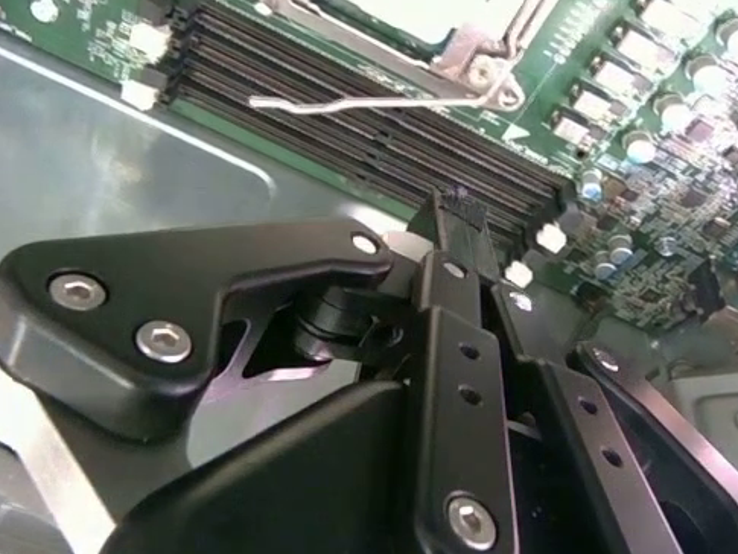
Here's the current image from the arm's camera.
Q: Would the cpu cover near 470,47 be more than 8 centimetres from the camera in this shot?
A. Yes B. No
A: A
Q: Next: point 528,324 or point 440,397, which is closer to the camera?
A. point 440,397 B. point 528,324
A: A
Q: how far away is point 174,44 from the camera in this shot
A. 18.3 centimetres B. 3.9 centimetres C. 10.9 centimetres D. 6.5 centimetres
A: A
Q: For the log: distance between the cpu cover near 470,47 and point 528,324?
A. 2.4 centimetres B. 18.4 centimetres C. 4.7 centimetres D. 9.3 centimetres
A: D
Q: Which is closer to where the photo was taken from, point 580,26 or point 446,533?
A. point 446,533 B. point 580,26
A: A
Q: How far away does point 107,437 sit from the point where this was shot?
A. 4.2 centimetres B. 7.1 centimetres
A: B
